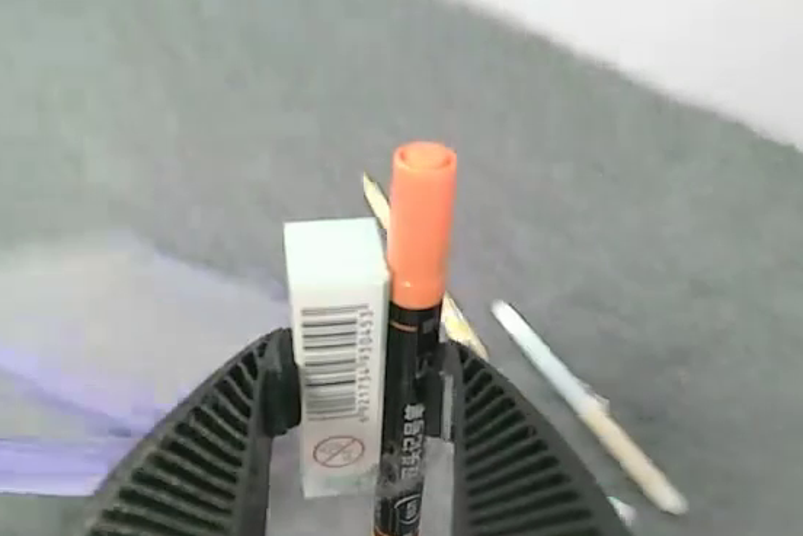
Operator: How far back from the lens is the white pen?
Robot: 15.3 in.
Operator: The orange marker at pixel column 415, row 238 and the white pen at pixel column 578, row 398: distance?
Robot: 12.2 in.
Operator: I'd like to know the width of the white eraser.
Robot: 0.7 in.
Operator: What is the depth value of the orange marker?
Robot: 4.4 in.
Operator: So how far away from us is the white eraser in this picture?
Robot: 4.7 in.
